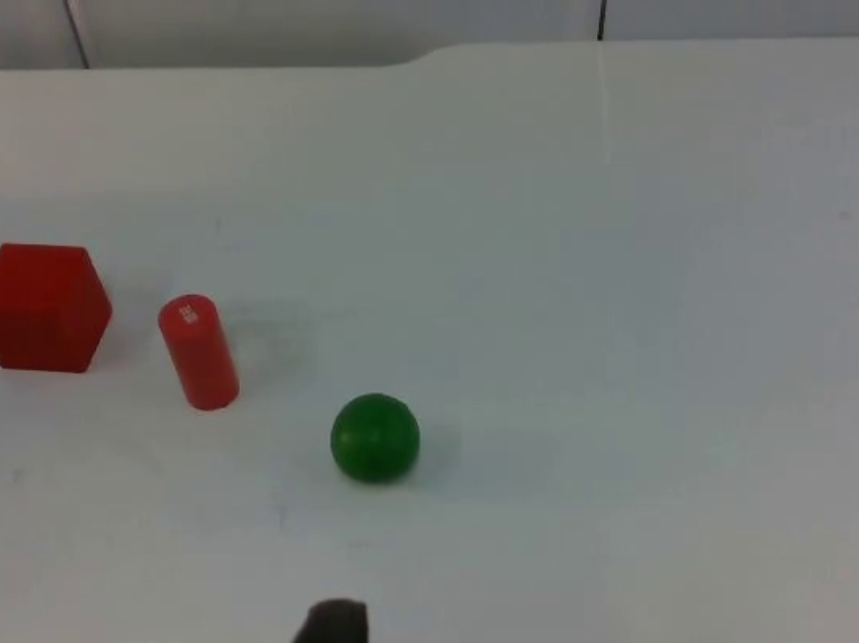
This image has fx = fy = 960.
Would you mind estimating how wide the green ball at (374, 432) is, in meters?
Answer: ~0.042 meters
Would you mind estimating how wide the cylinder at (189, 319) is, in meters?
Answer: ~0.028 meters
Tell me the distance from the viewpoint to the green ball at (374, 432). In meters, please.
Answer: ~0.450 meters
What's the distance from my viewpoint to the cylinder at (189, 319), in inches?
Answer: ~18.5 inches
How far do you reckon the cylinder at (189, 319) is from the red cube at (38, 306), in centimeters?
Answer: ~8.8 centimeters
